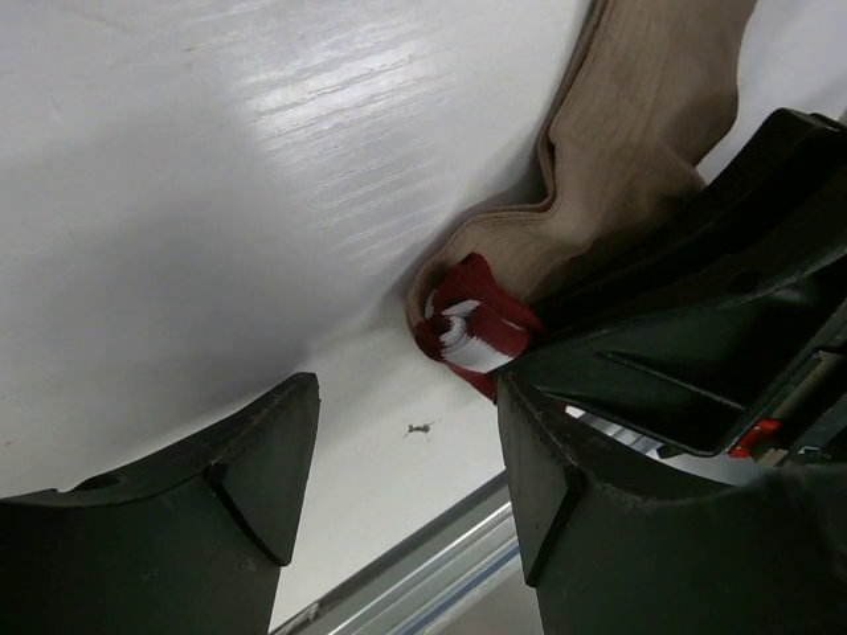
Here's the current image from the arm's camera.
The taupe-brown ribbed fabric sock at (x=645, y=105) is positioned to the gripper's right.
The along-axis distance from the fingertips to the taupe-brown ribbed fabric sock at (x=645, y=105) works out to 79 mm.
